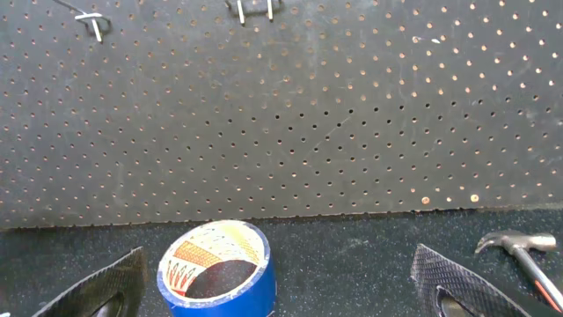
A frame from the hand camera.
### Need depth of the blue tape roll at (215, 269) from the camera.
Approximately 0.284 m.

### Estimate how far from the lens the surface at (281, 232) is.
Approximately 0.320 m.

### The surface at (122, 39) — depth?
Approximately 0.299 m.

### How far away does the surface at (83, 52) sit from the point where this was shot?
Approximately 0.307 m.

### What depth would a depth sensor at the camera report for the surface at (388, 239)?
Approximately 0.294 m.

